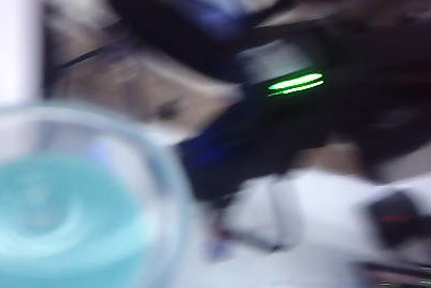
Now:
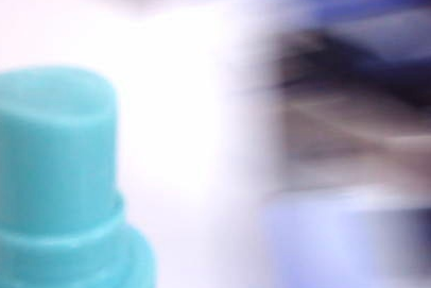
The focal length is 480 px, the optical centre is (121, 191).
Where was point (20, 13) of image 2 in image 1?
out of view
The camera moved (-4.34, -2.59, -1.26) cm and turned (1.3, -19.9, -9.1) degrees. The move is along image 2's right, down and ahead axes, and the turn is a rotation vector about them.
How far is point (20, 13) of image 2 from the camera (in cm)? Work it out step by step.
In image 1: out of view, so can't triangulate
Depth by eye ≈ 33.0 cm
